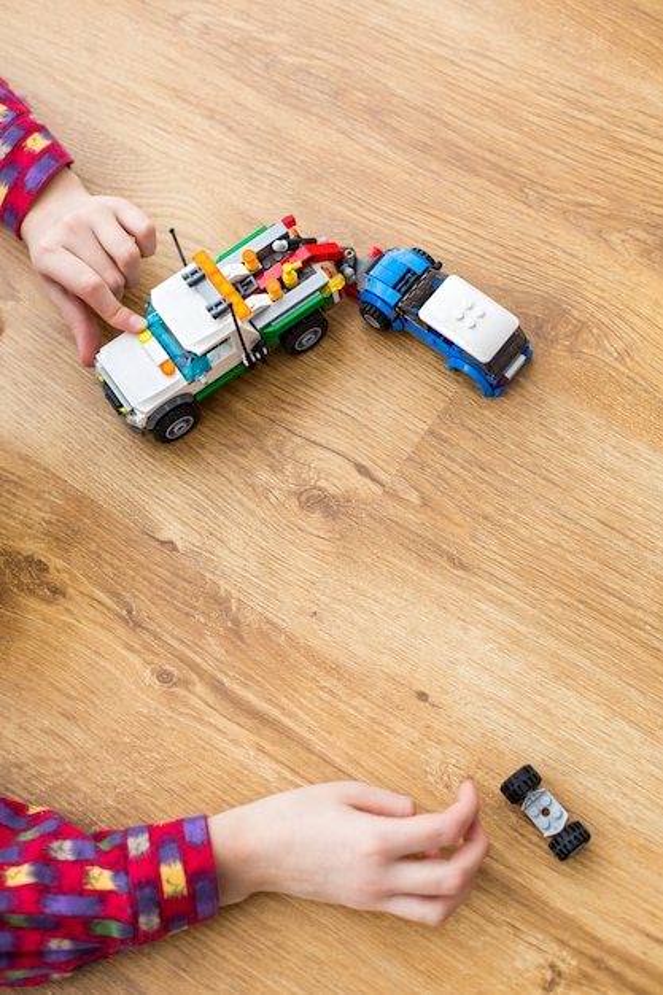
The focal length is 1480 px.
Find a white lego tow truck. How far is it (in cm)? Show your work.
Position in the image: (223, 325)
Opposite edges: (112, 404), (334, 242)
Apparent size = √((334 − 112)² + (404 − 242)²) = 275 px
True size ≈ 13.4 cm
Distance = focal length × true size / apparent size = 1480 × 13.4 / 275 = 72.1 cm
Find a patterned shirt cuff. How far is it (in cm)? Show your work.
Position in the image: (170, 876)
Opposite edges: (164, 935), (180, 819)
Apparent size = √((180 − 164)² + (935 − 819)²) = 117 px
True size ≈ 5.2 cm
Distance = focal length × true size / apparent size = 1480 × 5.2 / 117 = 65.8 cm
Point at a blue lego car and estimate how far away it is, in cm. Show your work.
Position in the image: (444, 317)
Opposite edges: (361, 261), (522, 367)
Apparent size = √((522 − 361)² + (367 − 261)²) = 193 px
True size ≈ 9.5 cm
Distance = focal length × true size / apparent size = 1480 × 9.5 / 193 = 72.8 cm
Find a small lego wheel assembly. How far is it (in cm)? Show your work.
Position in the image: (546, 813)
Opposite edges: (512, 774), (577, 851)
Apparent size = √((577 − 512)² + (851 − 774)²) = 101 px
True size ≈ 4.6 cm
Distance = focal length × true size / apparent size = 1480 × 4.6 / 101 = 67.4 cm
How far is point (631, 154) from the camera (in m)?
0.784
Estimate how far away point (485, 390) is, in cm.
74.0
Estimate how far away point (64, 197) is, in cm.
76.4
